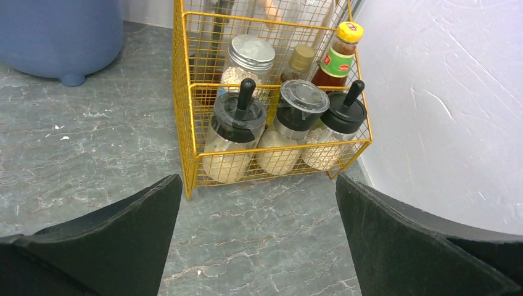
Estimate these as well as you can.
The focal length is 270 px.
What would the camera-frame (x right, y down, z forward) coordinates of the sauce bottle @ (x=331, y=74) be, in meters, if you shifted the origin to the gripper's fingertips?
(0.103, -0.123, 0.230)
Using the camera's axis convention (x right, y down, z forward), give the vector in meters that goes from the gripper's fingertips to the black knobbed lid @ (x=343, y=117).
(0.112, -0.058, 0.204)
